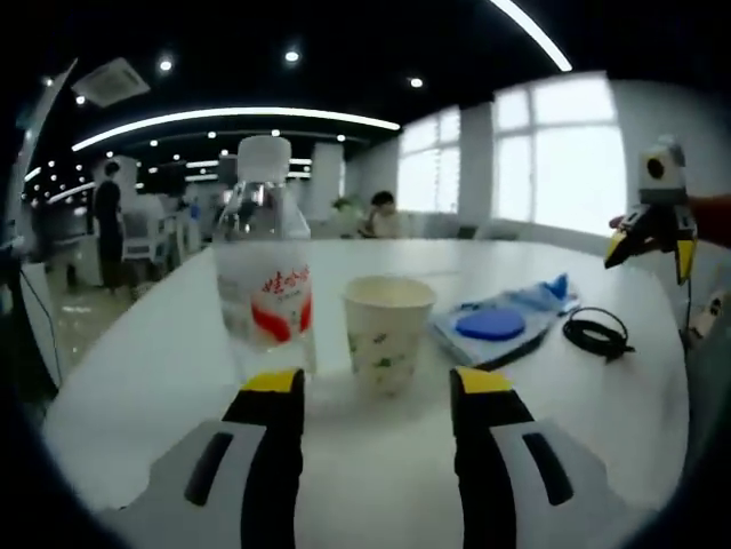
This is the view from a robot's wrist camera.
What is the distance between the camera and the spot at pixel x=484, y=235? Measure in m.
1.430

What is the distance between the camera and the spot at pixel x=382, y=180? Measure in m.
5.214

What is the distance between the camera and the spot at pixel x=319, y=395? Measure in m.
0.164

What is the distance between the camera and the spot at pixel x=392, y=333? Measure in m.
0.149

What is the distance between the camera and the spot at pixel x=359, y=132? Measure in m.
5.021

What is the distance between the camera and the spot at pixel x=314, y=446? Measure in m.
0.115

